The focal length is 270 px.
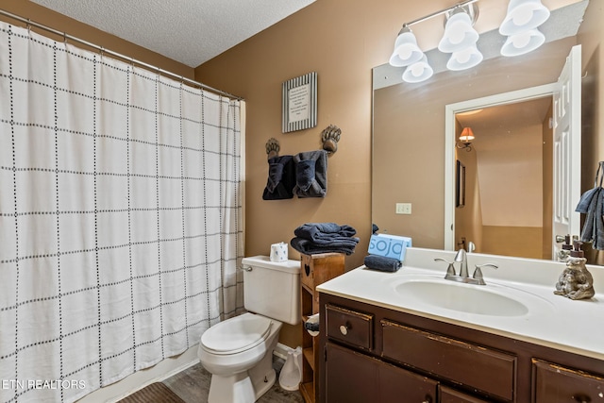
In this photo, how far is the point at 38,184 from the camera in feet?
4.18

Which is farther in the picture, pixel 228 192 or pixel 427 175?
pixel 228 192

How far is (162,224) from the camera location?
67.9 inches

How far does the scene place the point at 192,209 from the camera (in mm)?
1883

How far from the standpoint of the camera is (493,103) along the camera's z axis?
3.98 feet

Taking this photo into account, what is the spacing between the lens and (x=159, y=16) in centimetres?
186

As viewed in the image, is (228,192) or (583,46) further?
(228,192)

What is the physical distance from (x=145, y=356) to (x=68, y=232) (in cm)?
88

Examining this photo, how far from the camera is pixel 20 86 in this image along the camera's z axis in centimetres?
122

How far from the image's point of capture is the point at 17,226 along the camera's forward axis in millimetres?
1220

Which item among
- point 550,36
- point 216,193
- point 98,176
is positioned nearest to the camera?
point 550,36

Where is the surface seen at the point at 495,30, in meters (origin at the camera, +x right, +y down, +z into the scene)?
(0.87, -0.76, 1.19)

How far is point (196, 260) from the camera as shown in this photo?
1901mm

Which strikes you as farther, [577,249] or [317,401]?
[317,401]

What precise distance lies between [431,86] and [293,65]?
38.2 inches

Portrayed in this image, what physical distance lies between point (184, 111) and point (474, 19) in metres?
1.73

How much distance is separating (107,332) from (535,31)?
253 centimetres

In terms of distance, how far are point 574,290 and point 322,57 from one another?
170 cm

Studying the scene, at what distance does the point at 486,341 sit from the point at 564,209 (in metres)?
0.72

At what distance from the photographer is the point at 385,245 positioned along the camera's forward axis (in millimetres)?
1396

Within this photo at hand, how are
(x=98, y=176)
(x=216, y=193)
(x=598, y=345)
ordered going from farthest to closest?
(x=216, y=193), (x=98, y=176), (x=598, y=345)

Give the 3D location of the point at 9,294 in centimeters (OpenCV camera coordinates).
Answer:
(-131, 42, 119)

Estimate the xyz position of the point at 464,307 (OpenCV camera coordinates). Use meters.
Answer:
(0.66, 0.43, 1.08)
